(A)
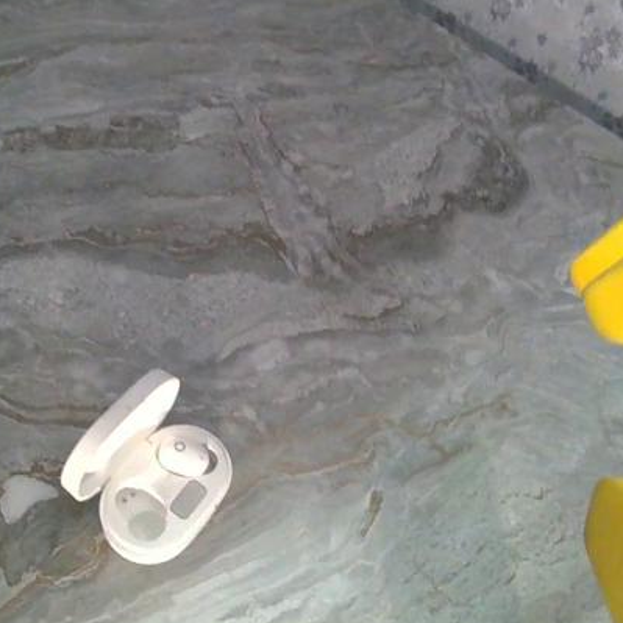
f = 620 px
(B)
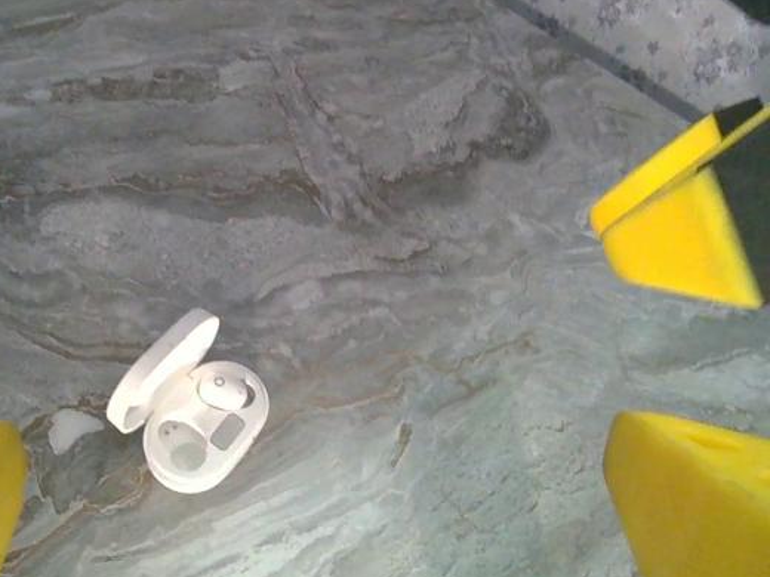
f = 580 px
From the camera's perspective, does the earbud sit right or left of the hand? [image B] left
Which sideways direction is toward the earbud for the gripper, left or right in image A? left
